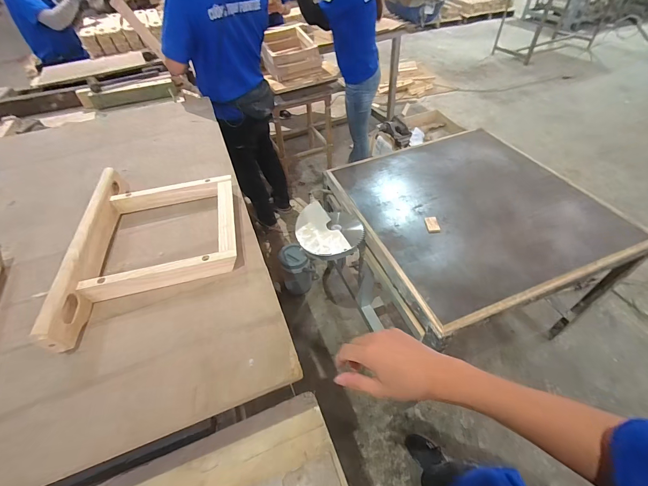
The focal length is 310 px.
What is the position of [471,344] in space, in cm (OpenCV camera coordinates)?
(75.4, 51.9, 156.8)

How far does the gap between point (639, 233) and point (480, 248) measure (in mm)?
541

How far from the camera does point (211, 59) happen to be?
131.7cm

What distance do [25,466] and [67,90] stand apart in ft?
6.777

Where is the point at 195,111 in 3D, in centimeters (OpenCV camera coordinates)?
(-51.0, -52.3, 121.8)

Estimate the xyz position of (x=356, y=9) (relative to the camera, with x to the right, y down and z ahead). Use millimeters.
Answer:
(173, -1250, 1639)

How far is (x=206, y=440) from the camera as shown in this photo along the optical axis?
25.95 inches

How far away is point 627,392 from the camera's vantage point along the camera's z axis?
140.7 centimetres

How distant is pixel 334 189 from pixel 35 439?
1122 millimetres

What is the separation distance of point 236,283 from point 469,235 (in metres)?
0.828

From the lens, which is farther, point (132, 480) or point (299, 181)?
point (299, 181)

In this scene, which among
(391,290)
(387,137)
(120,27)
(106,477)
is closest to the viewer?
(106,477)

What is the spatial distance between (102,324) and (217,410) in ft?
1.013

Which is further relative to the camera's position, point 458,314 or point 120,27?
point 120,27

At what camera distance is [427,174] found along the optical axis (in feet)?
4.306

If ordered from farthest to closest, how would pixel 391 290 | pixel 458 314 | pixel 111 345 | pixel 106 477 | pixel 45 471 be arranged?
1. pixel 391 290
2. pixel 458 314
3. pixel 106 477
4. pixel 111 345
5. pixel 45 471

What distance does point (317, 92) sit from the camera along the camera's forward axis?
2.141 m

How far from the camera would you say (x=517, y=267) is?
0.961 m

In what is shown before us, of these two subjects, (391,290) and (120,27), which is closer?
(391,290)

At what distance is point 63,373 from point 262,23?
150.0 centimetres

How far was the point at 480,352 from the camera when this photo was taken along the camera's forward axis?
5.060ft

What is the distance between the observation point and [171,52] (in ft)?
4.106

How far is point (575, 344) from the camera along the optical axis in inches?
64.62
